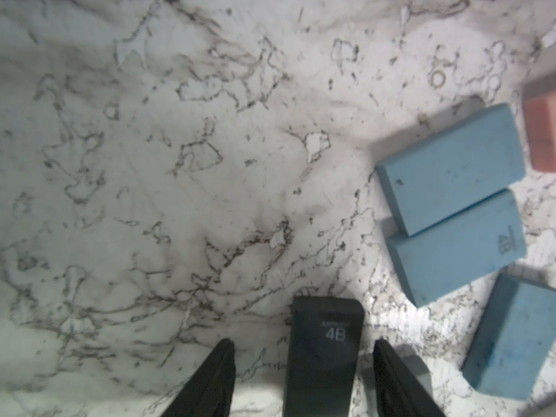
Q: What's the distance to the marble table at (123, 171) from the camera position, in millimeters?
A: 84 millimeters from the camera.
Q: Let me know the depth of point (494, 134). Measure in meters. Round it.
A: Point (494, 134) sits about 0.07 meters away.
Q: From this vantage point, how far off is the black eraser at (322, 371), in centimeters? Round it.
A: Roughly 9 centimeters.
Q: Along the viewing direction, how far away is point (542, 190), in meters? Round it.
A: Somewhere near 0.09 meters.
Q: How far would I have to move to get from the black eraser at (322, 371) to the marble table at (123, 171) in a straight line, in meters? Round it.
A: Approximately 0.09 meters.
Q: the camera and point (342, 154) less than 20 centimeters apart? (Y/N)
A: Y
